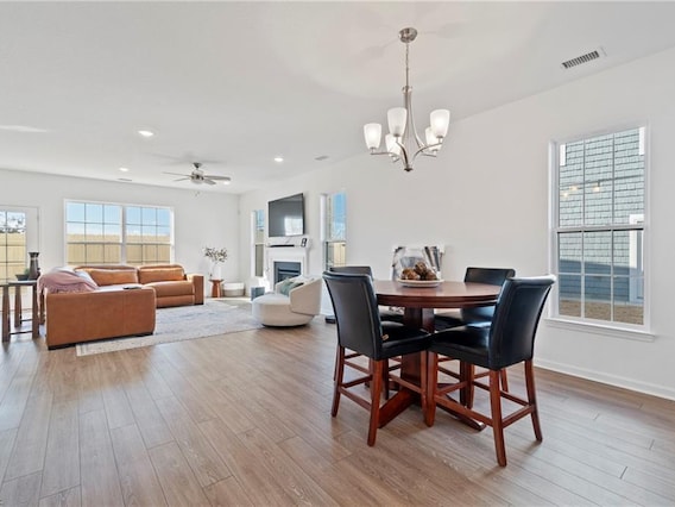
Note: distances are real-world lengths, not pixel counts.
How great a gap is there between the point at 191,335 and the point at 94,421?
7.55ft

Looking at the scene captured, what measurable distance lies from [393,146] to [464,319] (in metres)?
1.50

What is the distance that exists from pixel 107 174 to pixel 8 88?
12.3 ft

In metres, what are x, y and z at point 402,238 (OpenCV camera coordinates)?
(0.88, -0.20, 4.68)

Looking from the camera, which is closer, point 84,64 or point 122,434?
point 122,434

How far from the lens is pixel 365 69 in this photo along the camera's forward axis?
2792 millimetres

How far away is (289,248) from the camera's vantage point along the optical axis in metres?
7.05

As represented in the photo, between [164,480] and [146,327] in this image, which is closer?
[164,480]

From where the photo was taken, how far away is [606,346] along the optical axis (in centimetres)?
287

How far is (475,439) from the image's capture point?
2.04 m

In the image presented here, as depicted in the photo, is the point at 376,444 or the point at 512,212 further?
the point at 512,212

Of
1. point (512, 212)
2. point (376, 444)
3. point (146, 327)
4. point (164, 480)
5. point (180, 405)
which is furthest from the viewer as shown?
point (146, 327)

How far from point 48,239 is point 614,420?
342 inches

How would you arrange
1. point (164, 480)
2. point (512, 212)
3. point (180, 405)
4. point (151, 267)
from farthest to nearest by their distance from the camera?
point (151, 267) → point (512, 212) → point (180, 405) → point (164, 480)

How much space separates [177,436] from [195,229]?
702 cm

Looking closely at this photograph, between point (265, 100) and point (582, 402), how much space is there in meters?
3.74

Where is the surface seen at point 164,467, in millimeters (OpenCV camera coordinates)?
(-888, 1096, 1781)

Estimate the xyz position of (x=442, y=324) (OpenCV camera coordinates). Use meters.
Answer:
(0.85, 0.57, 2.77)

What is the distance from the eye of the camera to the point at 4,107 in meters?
3.55

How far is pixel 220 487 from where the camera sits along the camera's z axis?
1633mm

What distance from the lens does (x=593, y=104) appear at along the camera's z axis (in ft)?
9.64

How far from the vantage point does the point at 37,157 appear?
5449mm

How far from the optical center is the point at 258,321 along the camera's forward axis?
207 inches
